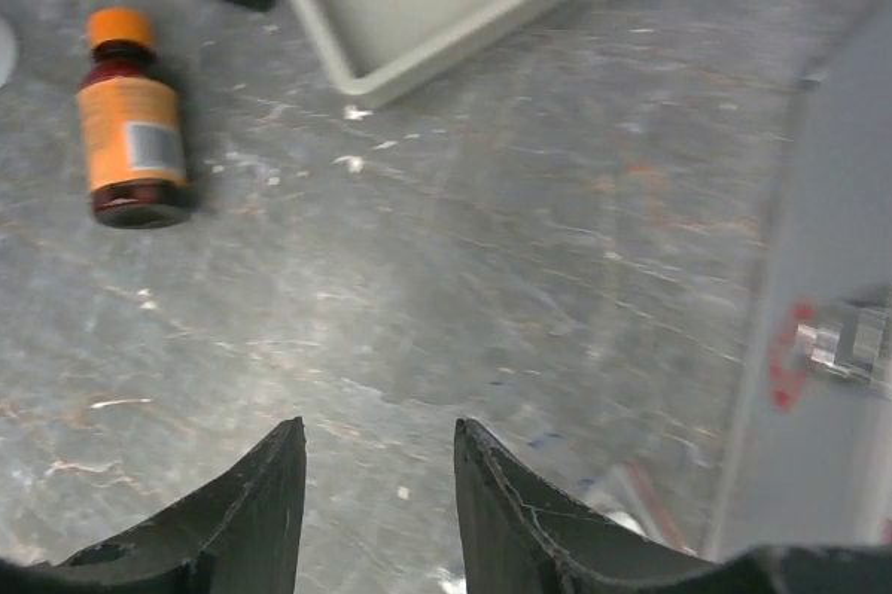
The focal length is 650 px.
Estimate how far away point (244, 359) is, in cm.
32.1
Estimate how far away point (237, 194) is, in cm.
32.4
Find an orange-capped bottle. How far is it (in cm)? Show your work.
Pixel: (127, 103)
Edge pixels: (83, 126), (178, 110)
Apparent size = √((178 − 83)² + (126 − 110)²) = 96 px
Actual size ≈ 4.4 cm
Distance from the camera = focal length × actual size / apparent size = 650 × 4.4 / 96 = 29.8 cm
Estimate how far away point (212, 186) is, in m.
0.328
